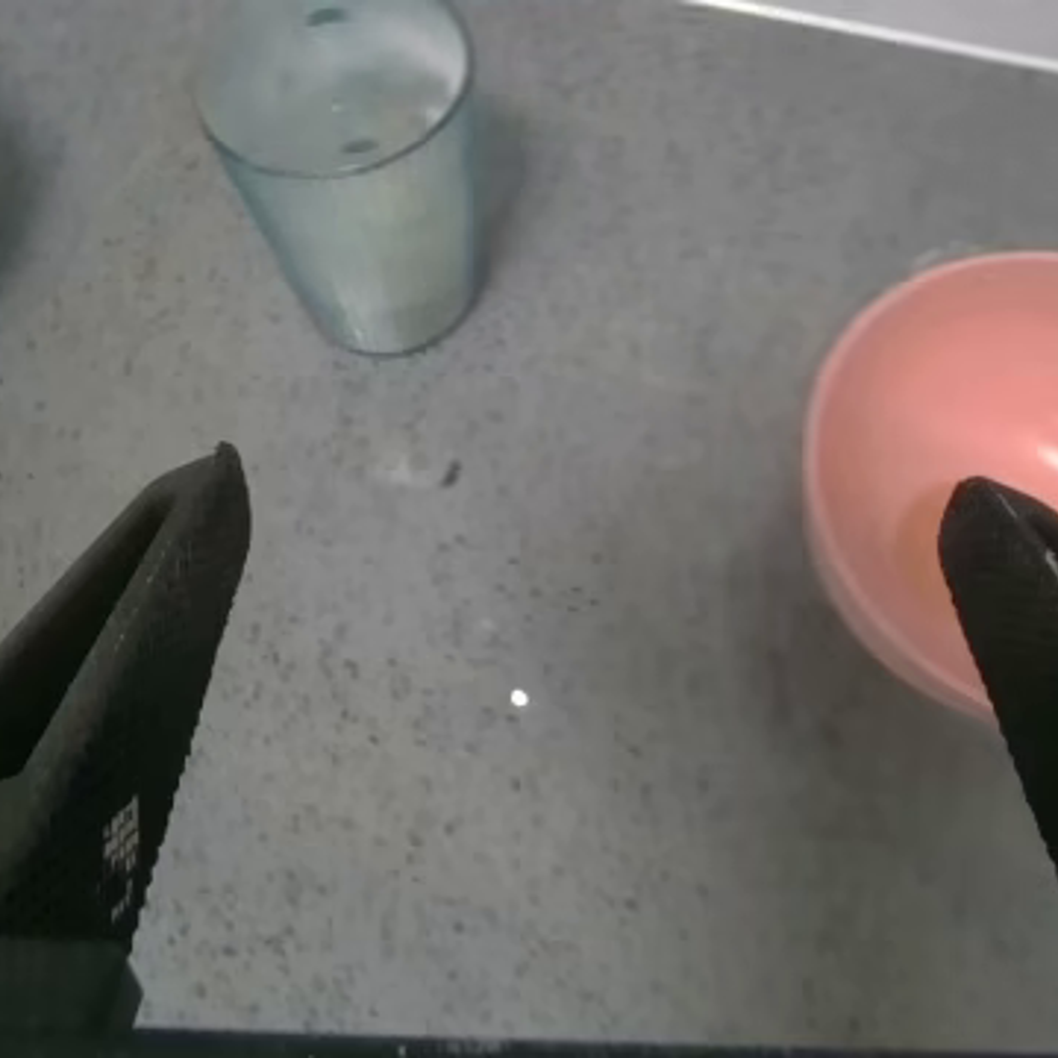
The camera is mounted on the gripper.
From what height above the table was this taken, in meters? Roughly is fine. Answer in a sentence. The lens's height over the table is 0.32 m.
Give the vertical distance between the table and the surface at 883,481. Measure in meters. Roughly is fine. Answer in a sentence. The surface at 883,481 is 0.02 m above the table.
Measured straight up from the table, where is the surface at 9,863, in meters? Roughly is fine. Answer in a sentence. The surface at 9,863 is 0.25 m above the table.
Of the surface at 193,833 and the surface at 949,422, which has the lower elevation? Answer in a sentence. The one that's lower is the surface at 193,833.
